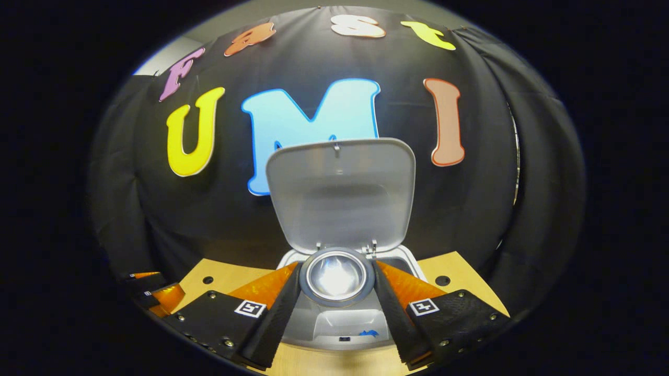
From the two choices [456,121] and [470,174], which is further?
[470,174]

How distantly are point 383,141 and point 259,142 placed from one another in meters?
0.330

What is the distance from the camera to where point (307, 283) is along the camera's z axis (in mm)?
120

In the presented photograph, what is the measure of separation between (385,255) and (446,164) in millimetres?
365

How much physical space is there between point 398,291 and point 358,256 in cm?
5.3

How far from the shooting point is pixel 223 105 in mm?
355

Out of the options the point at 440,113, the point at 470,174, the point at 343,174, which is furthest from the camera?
the point at 470,174

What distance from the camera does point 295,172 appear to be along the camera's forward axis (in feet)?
0.683

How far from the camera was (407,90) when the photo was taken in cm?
34.5

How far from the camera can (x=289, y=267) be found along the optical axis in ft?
0.440

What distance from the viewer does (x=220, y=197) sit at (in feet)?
1.436

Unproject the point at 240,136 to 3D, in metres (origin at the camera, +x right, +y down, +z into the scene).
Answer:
(-0.262, -0.177, 0.383)

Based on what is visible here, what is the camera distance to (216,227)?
0.482 meters

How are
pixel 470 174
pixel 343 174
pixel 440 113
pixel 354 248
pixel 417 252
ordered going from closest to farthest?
pixel 343 174
pixel 354 248
pixel 440 113
pixel 470 174
pixel 417 252

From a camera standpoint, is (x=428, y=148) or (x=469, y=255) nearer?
(x=428, y=148)

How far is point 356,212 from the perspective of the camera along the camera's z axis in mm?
230

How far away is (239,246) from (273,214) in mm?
242

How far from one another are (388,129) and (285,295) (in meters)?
0.422

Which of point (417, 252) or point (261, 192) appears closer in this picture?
point (261, 192)

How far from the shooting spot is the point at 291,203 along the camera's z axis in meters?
0.232

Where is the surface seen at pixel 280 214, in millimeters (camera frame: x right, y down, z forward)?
(-84, 38, 244)

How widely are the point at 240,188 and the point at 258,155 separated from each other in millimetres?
128

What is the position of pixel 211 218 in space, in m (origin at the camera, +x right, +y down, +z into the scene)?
(-0.437, 0.101, 0.466)
